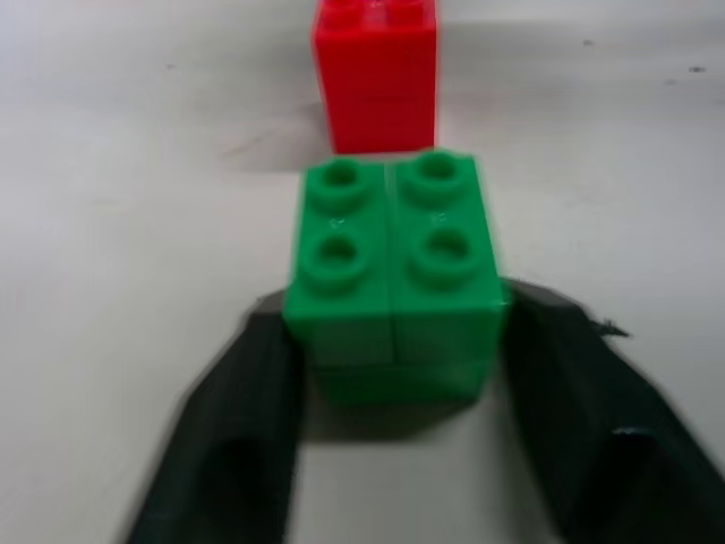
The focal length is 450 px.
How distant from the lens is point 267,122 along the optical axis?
0.15 metres

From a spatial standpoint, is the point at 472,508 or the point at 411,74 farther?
the point at 411,74

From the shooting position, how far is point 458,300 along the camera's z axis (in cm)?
6.9

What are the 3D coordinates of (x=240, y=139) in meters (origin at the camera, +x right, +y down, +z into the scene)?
(-0.040, -0.044, 0.146)

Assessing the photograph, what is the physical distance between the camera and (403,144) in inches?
5.18

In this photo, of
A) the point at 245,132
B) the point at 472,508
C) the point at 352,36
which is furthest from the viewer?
the point at 245,132

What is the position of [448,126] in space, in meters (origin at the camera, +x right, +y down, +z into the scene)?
(0.027, -0.047, 0.142)

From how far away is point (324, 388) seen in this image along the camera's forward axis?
8.8 cm

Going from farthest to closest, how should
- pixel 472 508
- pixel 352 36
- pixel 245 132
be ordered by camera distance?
1. pixel 245 132
2. pixel 352 36
3. pixel 472 508

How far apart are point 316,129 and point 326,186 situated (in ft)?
0.22

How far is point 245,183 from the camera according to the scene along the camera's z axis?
13.5cm

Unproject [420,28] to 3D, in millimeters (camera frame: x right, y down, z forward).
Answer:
(14, -59, 107)

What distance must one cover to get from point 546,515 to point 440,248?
48 millimetres

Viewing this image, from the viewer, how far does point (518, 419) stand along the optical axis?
0.268 ft

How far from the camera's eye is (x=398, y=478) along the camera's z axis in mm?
82

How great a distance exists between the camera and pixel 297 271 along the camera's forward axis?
0.08 meters

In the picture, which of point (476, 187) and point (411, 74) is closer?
point (476, 187)

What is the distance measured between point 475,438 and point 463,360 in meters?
0.02

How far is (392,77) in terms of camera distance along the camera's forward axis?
115mm

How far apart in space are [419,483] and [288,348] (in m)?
0.04

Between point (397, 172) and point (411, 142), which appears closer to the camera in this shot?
point (397, 172)

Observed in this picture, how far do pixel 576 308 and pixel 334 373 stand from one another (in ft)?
0.15
